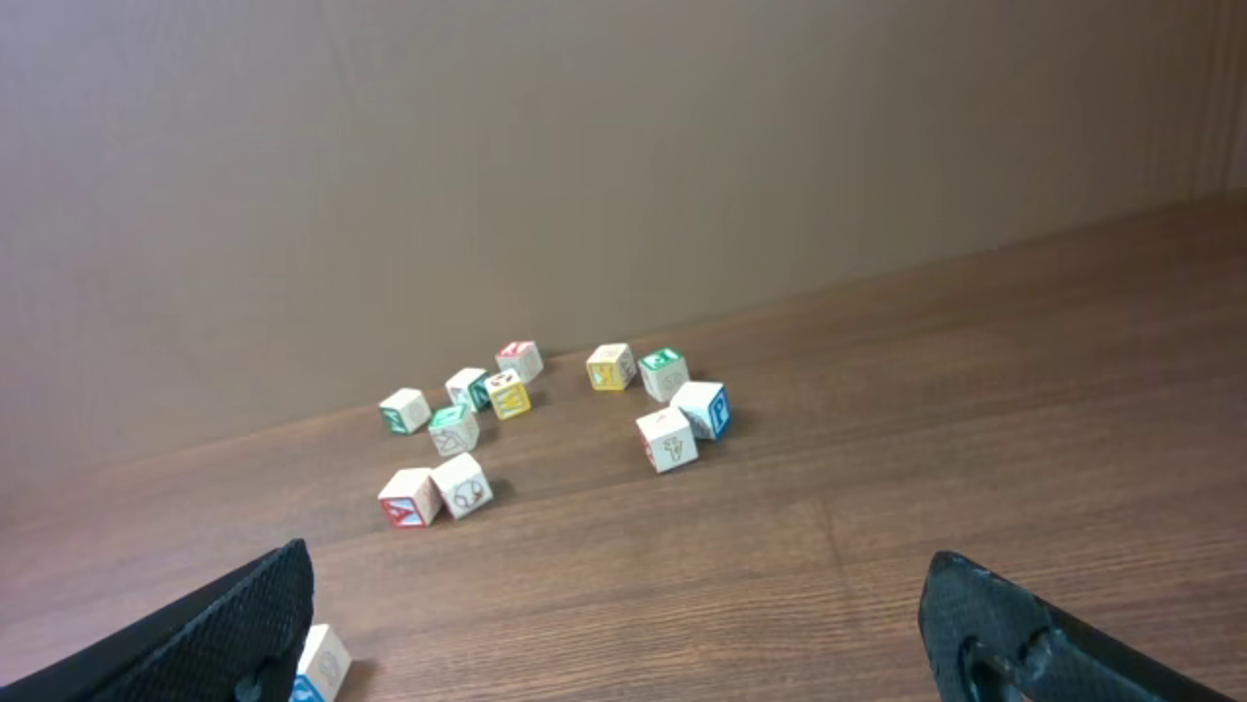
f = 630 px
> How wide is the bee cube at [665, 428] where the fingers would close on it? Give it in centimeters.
It's about 3cm across.
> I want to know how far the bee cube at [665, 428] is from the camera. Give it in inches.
Maybe 17in.
